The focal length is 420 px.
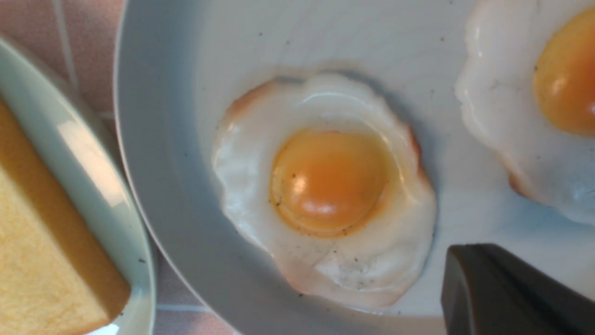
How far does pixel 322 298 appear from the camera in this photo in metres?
0.165

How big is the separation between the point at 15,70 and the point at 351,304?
14.9cm

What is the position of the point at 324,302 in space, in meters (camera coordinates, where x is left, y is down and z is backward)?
(-0.007, 0.050, -0.166)

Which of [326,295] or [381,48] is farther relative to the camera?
[326,295]

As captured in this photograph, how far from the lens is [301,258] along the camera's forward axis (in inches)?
6.32

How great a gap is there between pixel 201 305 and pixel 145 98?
0.088m

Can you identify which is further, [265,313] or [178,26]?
[265,313]

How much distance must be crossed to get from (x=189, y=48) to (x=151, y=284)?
86 mm

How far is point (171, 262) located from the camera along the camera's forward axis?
146 millimetres

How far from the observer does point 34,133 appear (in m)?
0.156

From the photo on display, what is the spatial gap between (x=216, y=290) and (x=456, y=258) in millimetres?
89

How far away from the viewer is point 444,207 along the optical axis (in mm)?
147

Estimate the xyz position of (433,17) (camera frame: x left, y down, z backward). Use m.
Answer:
(-0.038, -0.047, -0.128)

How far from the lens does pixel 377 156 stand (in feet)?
0.459

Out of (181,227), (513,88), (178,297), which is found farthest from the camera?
(178,297)

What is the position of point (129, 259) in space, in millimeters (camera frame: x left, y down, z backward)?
(70, 34, -168)

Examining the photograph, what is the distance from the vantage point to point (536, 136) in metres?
0.133

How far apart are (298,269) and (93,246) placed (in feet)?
0.262

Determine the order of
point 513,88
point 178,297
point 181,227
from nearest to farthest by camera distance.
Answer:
point 513,88, point 181,227, point 178,297

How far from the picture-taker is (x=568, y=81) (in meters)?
0.123

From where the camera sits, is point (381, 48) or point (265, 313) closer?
point (381, 48)

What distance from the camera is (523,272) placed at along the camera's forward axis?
94 millimetres

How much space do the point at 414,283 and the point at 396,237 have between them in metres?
0.020
